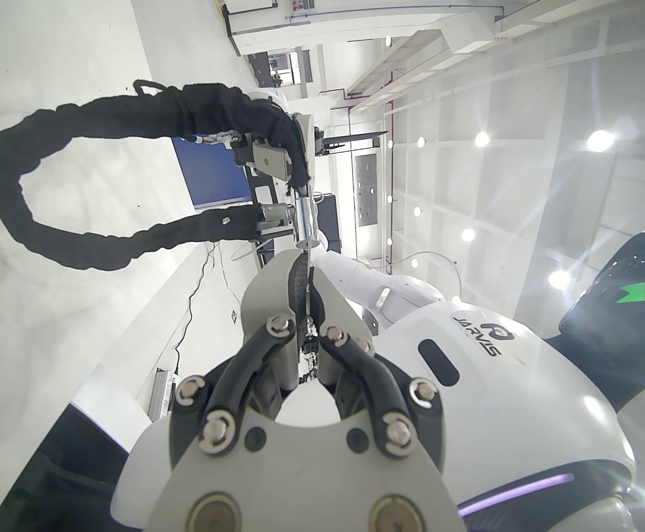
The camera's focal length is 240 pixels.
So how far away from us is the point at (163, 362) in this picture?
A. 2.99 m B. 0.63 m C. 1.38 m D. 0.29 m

C

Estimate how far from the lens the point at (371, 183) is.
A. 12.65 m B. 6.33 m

B

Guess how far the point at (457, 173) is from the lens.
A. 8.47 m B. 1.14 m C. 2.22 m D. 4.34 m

D

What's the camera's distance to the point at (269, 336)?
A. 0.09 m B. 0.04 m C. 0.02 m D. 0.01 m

A

